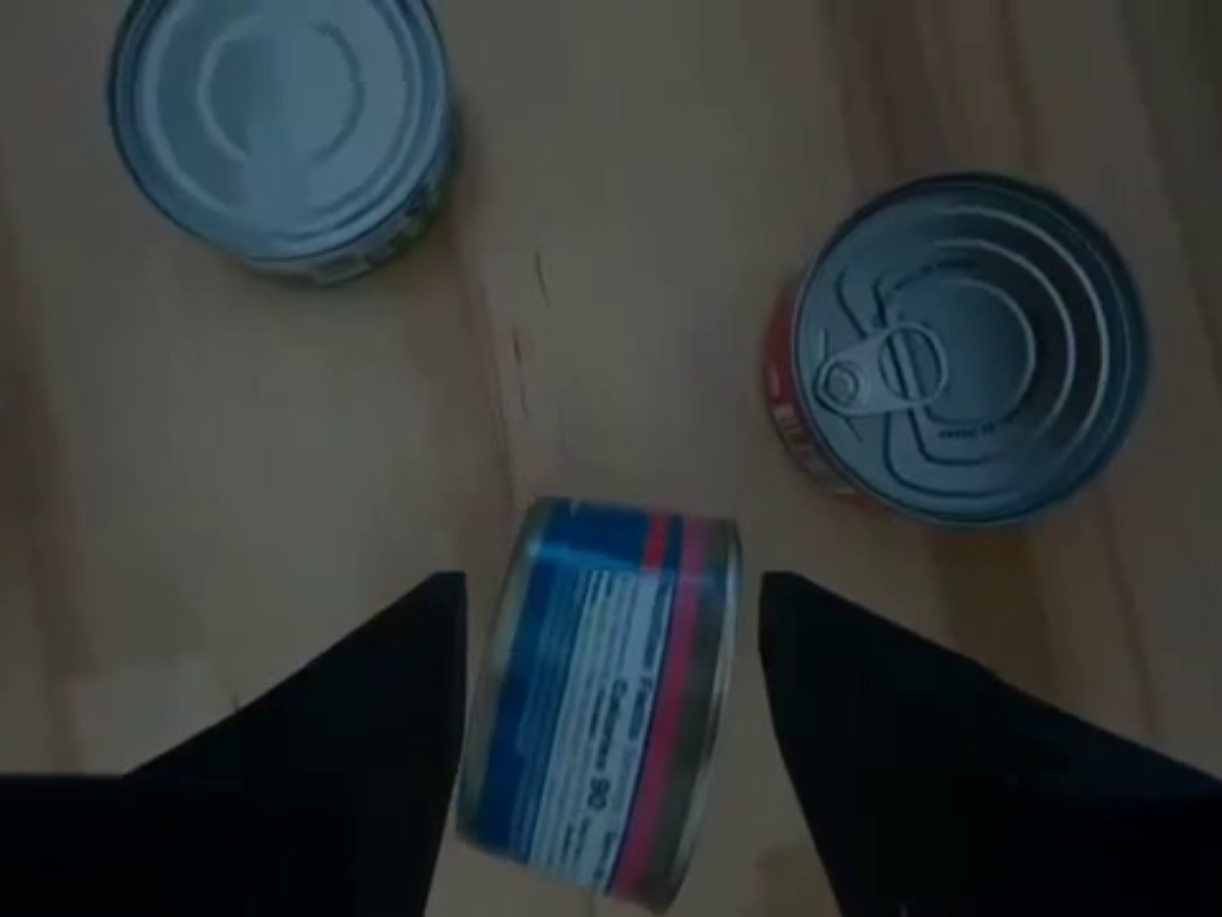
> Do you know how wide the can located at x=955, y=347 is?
~3.4 inches
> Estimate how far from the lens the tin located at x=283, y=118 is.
~8.0 inches
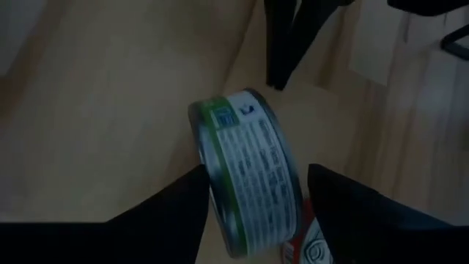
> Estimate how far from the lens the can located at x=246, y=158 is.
~3.7 inches
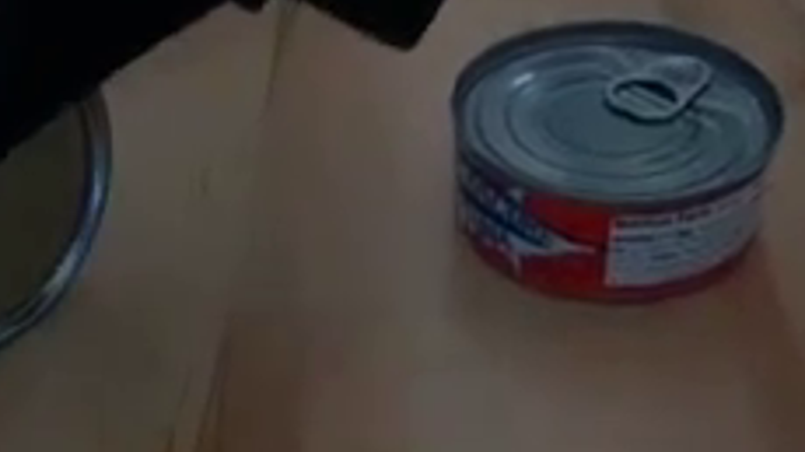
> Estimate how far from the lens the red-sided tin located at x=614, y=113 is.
~11.4 inches
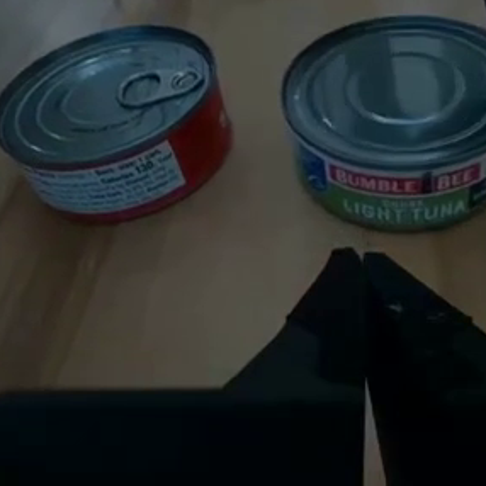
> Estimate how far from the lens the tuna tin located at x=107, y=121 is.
~7.8 inches
